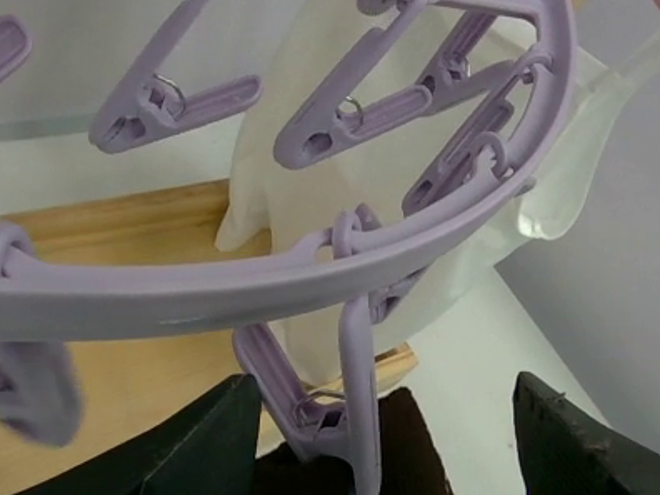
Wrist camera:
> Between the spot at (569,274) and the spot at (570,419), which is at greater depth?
spot at (569,274)
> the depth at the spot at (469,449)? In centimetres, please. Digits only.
61.6
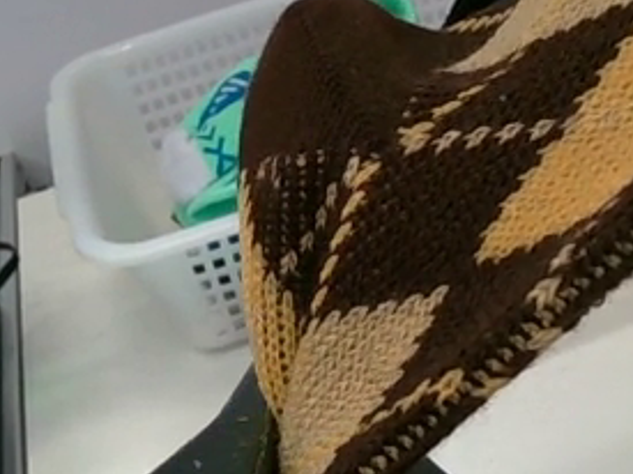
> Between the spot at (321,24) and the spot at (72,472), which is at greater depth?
spot at (72,472)
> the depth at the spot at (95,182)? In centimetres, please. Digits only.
50.7
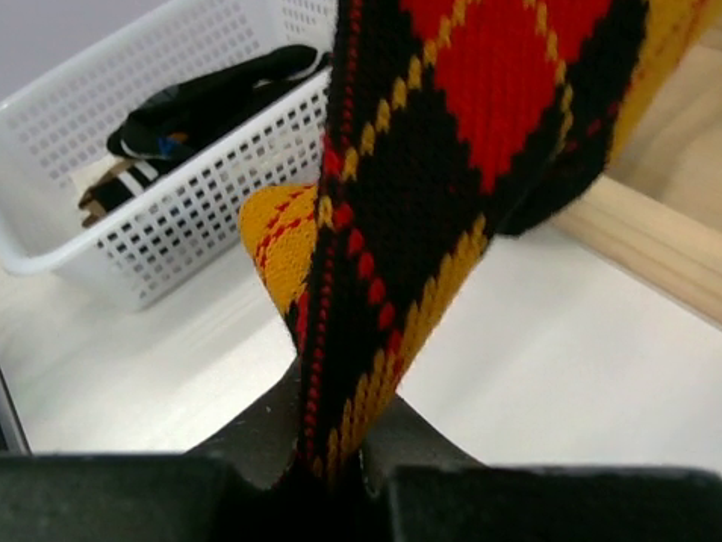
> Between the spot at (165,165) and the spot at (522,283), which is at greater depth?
spot at (165,165)
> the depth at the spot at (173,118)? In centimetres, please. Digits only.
48.4
